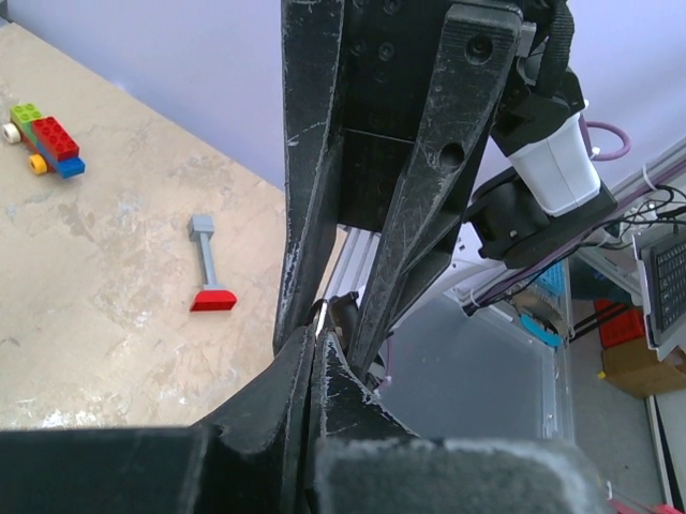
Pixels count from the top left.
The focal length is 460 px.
How far into the scene is the surface at [58, 345], counting from the camera? Give it in inches. ~22.3 inches
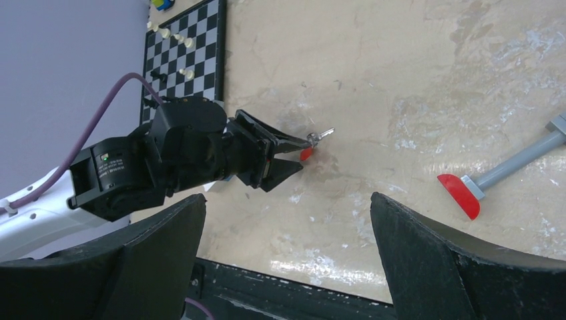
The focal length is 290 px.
How far into the scene is the surface at [533, 227], counting from the camera? Give it in inches. ~13.0 inches
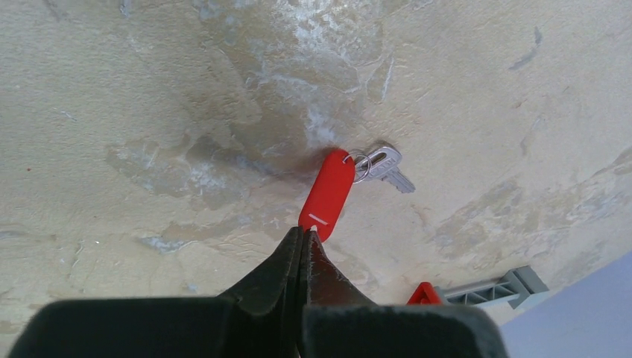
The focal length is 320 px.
How far into the scene is the surface at [463, 144], counting from the camera? Give it in inches. ~7.4 inches
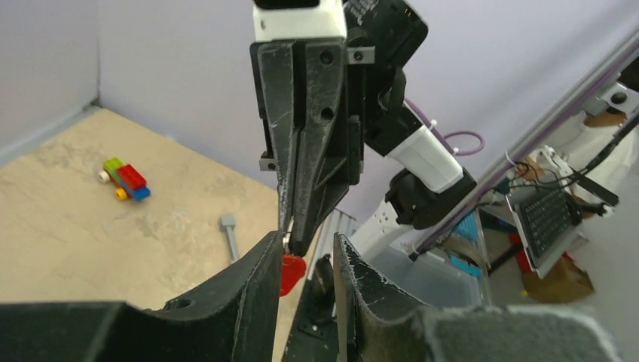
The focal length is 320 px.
How far into the scene is the surface at [107, 152], counting from the camera? Give it in inches. ~32.2 inches
